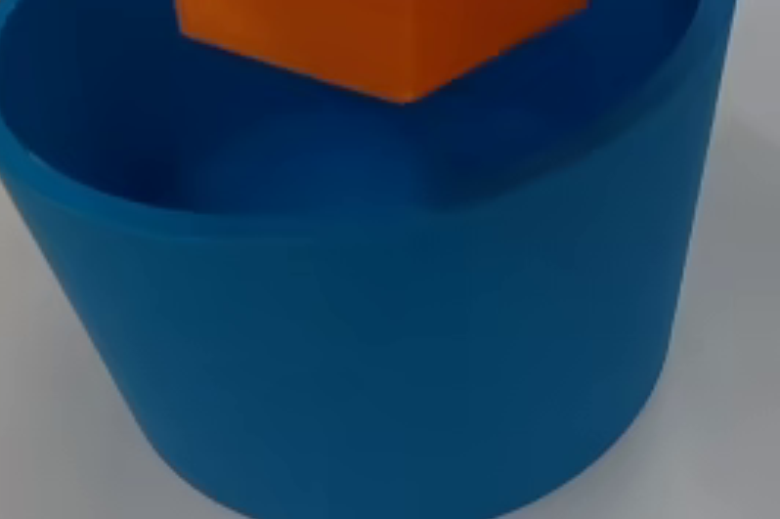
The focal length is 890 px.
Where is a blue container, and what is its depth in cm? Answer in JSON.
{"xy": [385, 359], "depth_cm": 17.1}
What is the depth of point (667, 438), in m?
0.229
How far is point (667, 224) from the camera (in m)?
0.185
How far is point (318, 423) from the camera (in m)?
0.188
